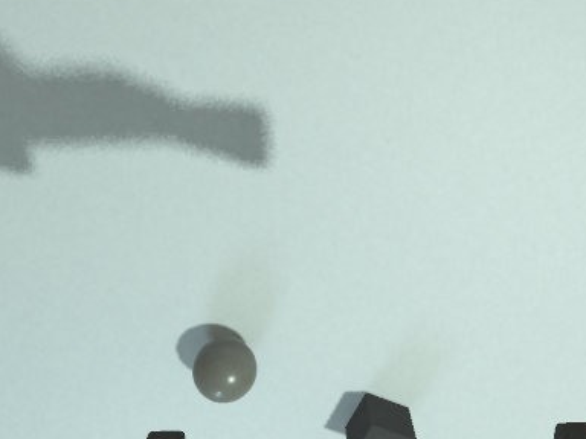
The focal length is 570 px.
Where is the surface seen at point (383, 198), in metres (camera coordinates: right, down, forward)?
(0.058, -0.013, 0.357)

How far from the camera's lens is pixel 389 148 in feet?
1.130

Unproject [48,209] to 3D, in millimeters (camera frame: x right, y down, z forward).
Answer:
(-154, -6, 364)

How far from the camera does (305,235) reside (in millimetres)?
367

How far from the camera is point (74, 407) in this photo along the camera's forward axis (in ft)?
1.381

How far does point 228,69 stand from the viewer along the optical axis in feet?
1.080

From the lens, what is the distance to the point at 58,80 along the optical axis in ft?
1.095

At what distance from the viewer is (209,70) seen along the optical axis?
330mm

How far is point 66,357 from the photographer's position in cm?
40.5

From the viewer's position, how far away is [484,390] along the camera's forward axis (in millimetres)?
410
